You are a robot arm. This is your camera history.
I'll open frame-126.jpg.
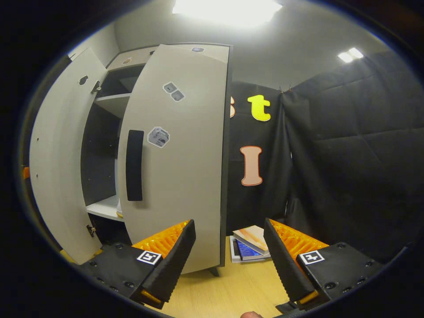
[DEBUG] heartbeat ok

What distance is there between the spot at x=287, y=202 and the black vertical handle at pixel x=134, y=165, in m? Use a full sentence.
The spot at x=287, y=202 and the black vertical handle at pixel x=134, y=165 sit about 1.113 m from each other.
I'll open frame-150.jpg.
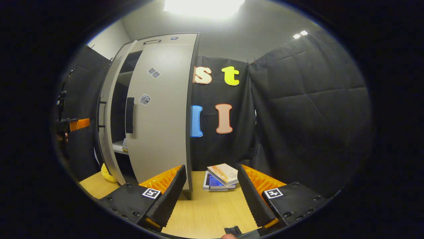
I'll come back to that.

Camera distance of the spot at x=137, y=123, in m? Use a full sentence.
The spot at x=137, y=123 has a depth from the camera of 0.319 m.
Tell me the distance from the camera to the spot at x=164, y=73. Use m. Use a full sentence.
Measured from the camera, the spot at x=164, y=73 is 0.347 m away.
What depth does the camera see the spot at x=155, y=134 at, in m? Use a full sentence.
The distance between the lens and the spot at x=155, y=134 is 0.352 m.
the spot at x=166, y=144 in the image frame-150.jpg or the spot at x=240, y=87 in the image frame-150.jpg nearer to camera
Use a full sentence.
Of the spot at x=166, y=144 in the image frame-150.jpg and the spot at x=240, y=87 in the image frame-150.jpg, the one in front from the camera's view is the spot at x=166, y=144 in the image frame-150.jpg.
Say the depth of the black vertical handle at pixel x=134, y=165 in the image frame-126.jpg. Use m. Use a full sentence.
The black vertical handle at pixel x=134, y=165 in the image frame-126.jpg sits 0.260 m from the camera.
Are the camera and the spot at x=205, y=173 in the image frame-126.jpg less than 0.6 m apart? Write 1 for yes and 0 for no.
1
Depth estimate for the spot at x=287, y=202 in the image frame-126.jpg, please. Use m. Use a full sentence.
The camera is separated from the spot at x=287, y=202 in the image frame-126.jpg by 0.978 m.
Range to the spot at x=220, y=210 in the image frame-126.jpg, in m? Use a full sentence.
The estimated depth of the spot at x=220, y=210 in the image frame-126.jpg from the camera is 0.361 m.
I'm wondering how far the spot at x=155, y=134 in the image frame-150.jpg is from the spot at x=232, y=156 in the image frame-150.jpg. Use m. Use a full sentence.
The distance separating the spot at x=232, y=156 in the image frame-150.jpg and the spot at x=155, y=134 in the image frame-150.jpg is roughly 0.903 m.
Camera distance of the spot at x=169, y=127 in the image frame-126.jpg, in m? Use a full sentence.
The depth at the spot at x=169, y=127 in the image frame-126.jpg is 0.308 m.
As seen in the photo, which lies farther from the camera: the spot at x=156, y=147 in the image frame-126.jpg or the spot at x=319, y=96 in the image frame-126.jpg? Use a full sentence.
Ranking the spot at x=156, y=147 in the image frame-126.jpg and the spot at x=319, y=96 in the image frame-126.jpg by depth, the farther comes out as the spot at x=319, y=96 in the image frame-126.jpg.
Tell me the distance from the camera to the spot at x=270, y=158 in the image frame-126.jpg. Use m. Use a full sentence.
Looking through the camera, the spot at x=270, y=158 in the image frame-126.jpg is about 1.025 m away.
